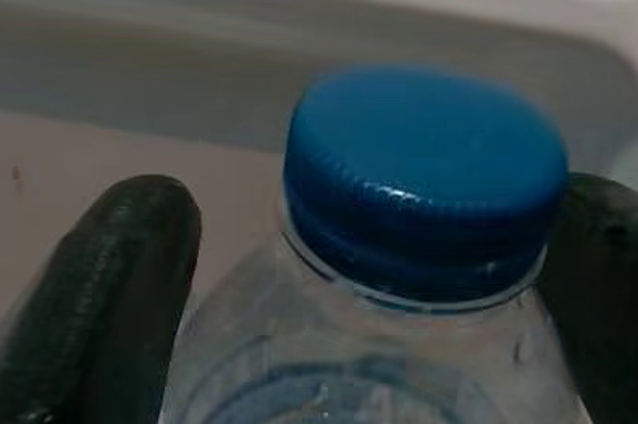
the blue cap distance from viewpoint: 0.07 meters
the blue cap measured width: 0.03 meters
